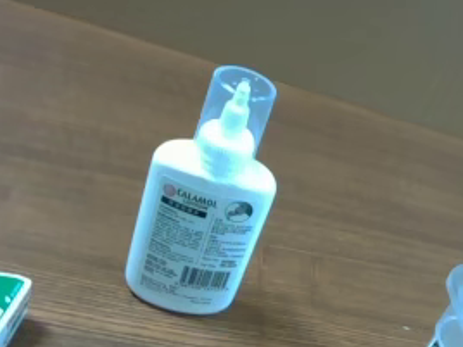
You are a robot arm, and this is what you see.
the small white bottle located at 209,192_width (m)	0.061
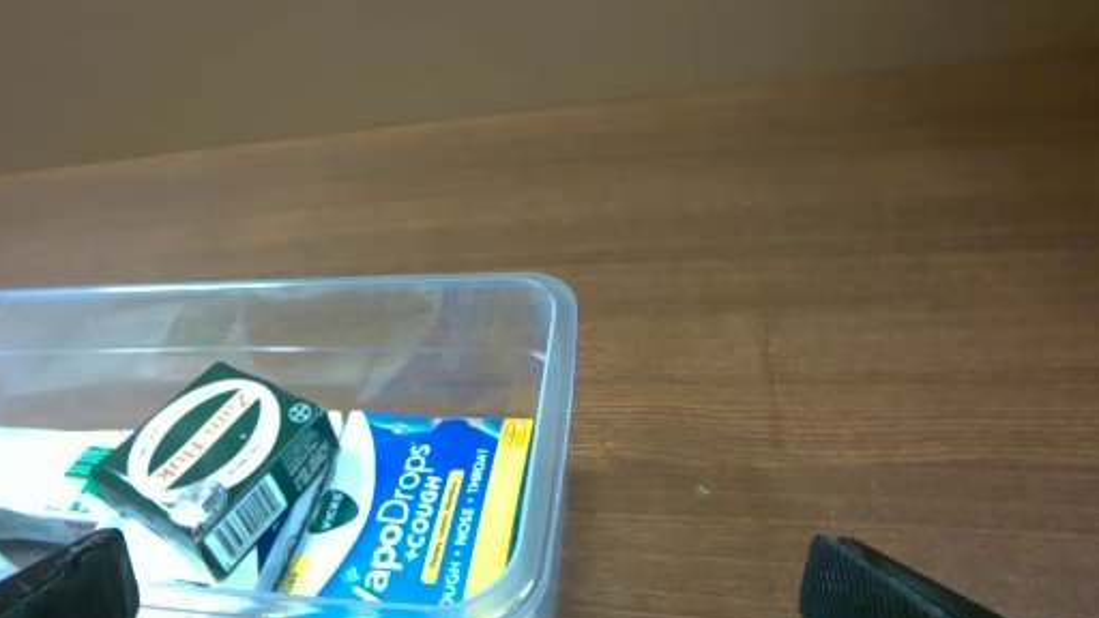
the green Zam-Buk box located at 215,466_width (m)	0.063
